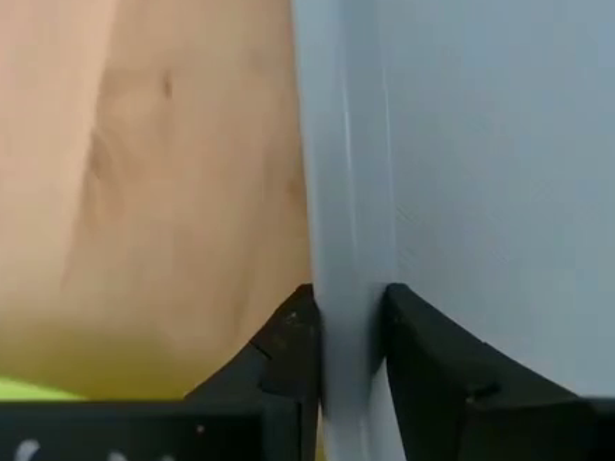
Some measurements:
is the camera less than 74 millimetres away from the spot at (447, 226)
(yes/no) no
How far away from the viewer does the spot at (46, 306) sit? 117 millimetres
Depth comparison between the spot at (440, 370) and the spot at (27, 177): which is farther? the spot at (27, 177)
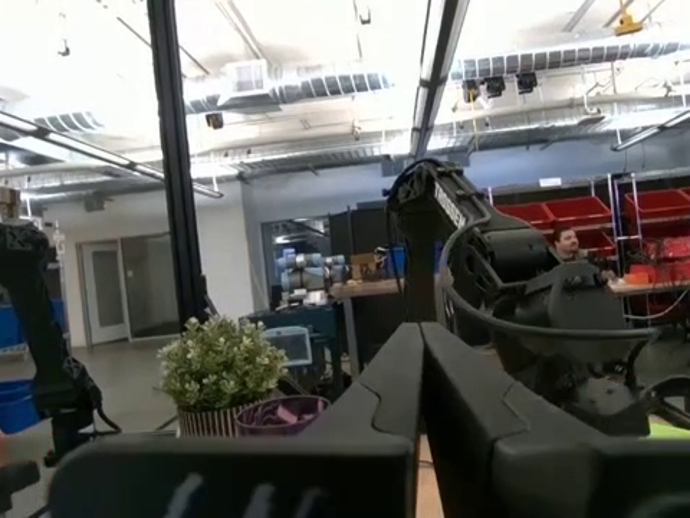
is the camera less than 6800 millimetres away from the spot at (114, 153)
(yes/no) yes
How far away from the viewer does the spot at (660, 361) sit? 3234 millimetres
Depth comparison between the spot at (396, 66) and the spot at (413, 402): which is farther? the spot at (396, 66)
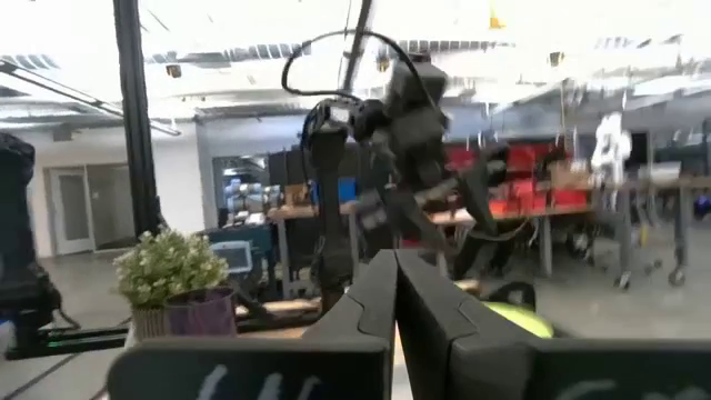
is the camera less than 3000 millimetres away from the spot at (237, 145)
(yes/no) no
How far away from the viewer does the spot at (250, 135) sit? 4746 millimetres
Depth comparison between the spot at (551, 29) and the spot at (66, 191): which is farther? the spot at (66, 191)
